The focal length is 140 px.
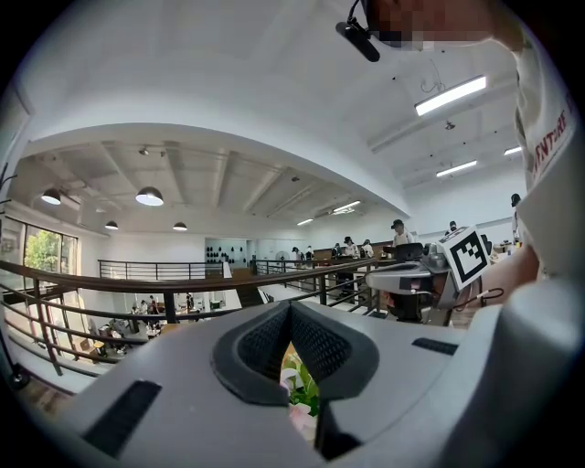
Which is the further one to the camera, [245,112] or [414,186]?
[414,186]

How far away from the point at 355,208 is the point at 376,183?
3595 mm

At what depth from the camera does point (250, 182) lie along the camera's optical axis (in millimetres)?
4746

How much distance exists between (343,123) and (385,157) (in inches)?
69.06

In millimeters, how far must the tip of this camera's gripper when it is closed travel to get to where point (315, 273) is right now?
1258

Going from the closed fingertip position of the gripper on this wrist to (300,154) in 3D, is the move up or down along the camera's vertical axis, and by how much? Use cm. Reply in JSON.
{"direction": "up", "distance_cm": 95.4}

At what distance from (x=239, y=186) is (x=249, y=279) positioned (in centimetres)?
473.1

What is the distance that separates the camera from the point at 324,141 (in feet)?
5.865

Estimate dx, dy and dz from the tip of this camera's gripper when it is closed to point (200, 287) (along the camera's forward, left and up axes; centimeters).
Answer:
(66.5, 58.9, -29.0)

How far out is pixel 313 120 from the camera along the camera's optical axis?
5.799ft

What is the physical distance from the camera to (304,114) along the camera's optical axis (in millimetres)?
1669

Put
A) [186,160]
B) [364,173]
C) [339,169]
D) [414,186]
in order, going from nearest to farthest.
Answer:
[339,169] → [364,173] → [186,160] → [414,186]

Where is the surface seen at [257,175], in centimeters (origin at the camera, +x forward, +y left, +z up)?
(440.5, 111.2, 200.2)

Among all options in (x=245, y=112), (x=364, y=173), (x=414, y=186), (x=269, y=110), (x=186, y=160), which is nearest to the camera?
(x=245, y=112)

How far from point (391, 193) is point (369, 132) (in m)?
1.625

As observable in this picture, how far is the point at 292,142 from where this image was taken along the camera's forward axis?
54.81 inches

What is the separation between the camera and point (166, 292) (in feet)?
2.141

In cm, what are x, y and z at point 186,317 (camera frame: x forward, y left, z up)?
(69.6, 68.2, -54.5)

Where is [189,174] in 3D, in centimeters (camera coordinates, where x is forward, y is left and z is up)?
(366.5, 323.7, 196.2)

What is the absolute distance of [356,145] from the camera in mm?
2406

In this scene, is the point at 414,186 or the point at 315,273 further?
the point at 414,186

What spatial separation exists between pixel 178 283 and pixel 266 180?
4.480 metres

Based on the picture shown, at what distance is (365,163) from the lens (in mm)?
2465

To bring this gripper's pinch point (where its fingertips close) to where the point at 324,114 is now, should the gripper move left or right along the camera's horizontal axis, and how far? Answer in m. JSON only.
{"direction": "right", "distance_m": 0.624}

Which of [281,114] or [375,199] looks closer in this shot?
[281,114]

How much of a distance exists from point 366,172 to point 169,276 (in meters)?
7.885

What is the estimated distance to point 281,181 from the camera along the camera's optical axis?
4.573 metres
